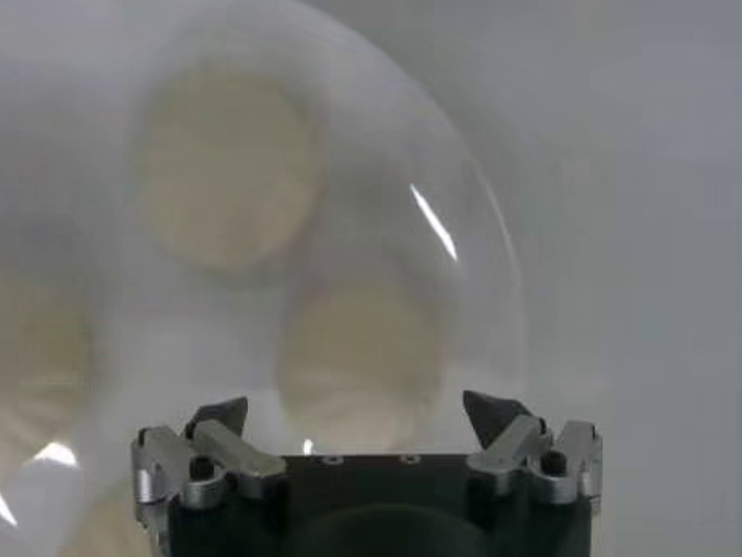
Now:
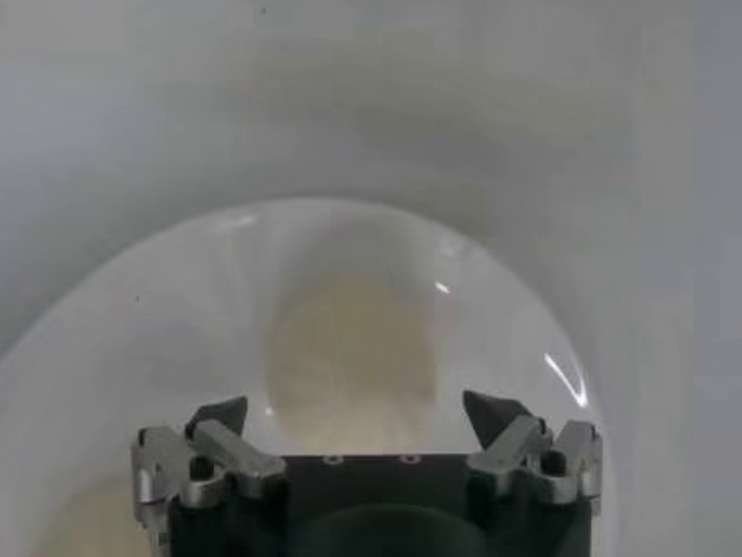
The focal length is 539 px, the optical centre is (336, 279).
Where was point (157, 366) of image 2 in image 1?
[4, 147]
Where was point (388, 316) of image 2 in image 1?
[262, 107]
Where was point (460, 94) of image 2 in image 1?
out of view
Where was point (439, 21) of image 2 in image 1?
out of view
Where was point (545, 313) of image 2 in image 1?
[447, 129]
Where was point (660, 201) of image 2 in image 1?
[576, 22]
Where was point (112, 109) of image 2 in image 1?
out of view
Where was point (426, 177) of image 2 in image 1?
out of view
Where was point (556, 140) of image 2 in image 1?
out of view
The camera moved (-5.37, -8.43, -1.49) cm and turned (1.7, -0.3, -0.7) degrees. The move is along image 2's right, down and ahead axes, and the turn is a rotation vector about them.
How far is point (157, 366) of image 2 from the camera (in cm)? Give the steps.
In image 1: (4, 147)
Lens distortion: small
With the camera's turn undone = (4, 147) rotated by (-1.7, 0.3, 0.7) degrees = (12, 160)
Disparity in y = 160 − 366 = -206 px
Pixels from centre = 160 − 279 = -119 px
Depth = (focal length × move down − pixels from centre × move ahead) / disparity = (539 × (-8.43) − (-119) × (-1.49)) / (-206) = (-4543.77 − 177.31) / (-206) = -4721.08 / (-206) = 22.9 cm
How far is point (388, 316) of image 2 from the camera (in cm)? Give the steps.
In image 1: (262, 107)
Lens distortion: small
With the camera's turn undone = (262, 107) rotated by (-1.7, 0.3, 0.7) degrees = (268, 124)
Disparity in y = 124 − 316 = -192 px
Pixels from centre = 124 − 279 = -155 px
Depth = (focal length × move down − pixels from centre × move ahead) / disparity = (539 × (-8.43) − (-155) × (-1.49)) / (-192) = (-4543.77 − 230.95) / (-192) = -4774.72 / (-192) = 24.9 cm
